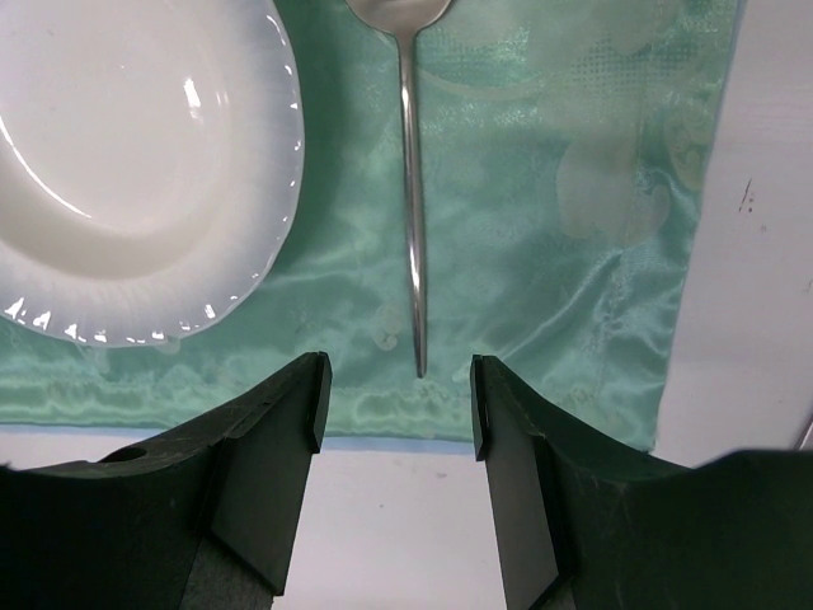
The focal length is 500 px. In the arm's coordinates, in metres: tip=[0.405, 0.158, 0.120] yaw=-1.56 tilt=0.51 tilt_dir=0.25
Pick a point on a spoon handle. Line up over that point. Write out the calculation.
Spoon handle: at (416, 240)
Going straight down, the gripper lands at: (434, 265)
Gap right in the picture ≈ -0.009 m
Gap up in the picture ≈ 0.013 m
Picture right, in the arm's axes = (cos(yaw), sin(yaw)) = (cos(-1.56), sin(-1.56)) = (0.011, -1.000)
Picture up, in the arm's axes = (-sin(yaw), cos(yaw)) = (1.000, 0.011)
Move = gap right × picture right + gap up × picture up = -0.009 × (0.011, -1.000) + 0.013 × (1.000, 0.011) = (0.013, 0.009) m
Goal = tip + move = (0.405, 0.158) + (0.013, 0.009) = (0.418, 0.167) m
Distance to move = √(0.013² + 0.009²) = 0.016 m
Lined up before moving (within 0.02 m)? 0.016 < 0.02, so yes
